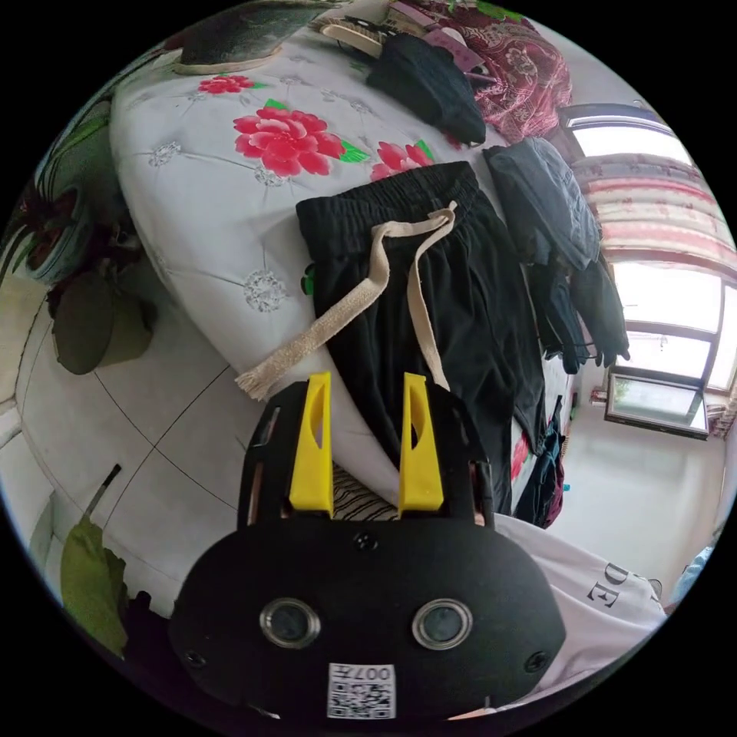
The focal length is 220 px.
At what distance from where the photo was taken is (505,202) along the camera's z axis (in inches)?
15.66

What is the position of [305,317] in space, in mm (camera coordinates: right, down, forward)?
(-55, -51, 180)

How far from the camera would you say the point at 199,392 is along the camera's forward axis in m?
0.76

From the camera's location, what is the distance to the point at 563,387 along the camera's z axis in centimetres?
106.1

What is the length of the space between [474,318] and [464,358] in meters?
0.07

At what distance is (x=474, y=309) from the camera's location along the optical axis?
0.31 meters

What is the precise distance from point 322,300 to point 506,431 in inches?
20.30

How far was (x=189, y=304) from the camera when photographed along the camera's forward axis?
0.14 metres

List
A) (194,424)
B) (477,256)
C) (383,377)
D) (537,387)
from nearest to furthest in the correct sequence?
(383,377), (477,256), (537,387), (194,424)

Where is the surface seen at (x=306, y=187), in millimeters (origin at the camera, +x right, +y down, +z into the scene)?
(-63, -187, 161)

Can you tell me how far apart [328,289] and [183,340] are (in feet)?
3.03

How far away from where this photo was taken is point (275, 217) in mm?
151

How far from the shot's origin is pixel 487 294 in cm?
32.9

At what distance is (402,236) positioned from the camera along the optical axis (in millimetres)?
209

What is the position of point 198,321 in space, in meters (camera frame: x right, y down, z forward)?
(-0.150, -0.048, 0.151)

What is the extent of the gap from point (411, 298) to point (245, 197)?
0.621 feet

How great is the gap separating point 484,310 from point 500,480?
0.51m

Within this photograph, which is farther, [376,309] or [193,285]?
[376,309]

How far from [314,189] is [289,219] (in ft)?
0.17

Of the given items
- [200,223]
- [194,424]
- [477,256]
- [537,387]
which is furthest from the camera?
[194,424]

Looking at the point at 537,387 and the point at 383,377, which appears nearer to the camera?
the point at 383,377

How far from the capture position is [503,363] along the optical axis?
1.170ft

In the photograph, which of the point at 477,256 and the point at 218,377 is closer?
the point at 477,256
